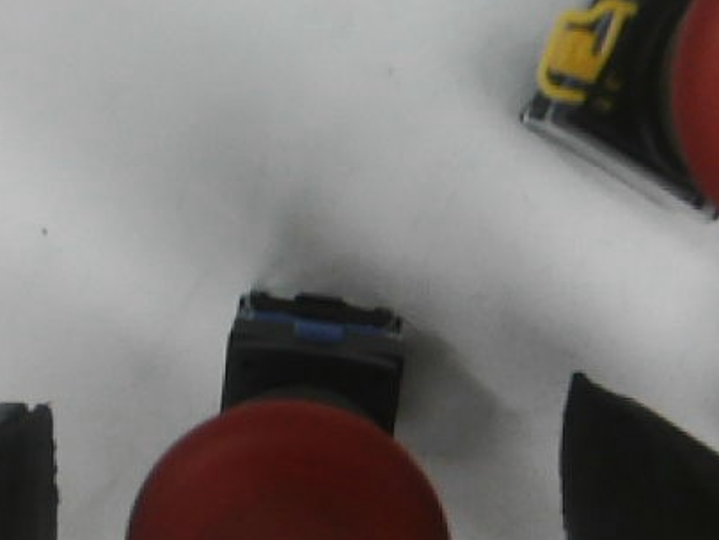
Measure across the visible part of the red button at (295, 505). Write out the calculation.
Actual size ≈ 3.6 cm
Opposite edges: (134, 505), (441, 505)
Apparent size = 441 - 134 = 307 px
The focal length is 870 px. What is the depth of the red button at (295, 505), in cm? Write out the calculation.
Depth = focal length * actual size / apparent size = 870 * 3.6 / 307 = 10.2 cm
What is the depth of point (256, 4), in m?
0.162
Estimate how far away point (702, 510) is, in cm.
8.7
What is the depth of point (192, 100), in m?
0.165
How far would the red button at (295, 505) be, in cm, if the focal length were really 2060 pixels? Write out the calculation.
Depth = focal length * actual size / apparent size = 2060 * 3.6 / 307 = 24.2 cm
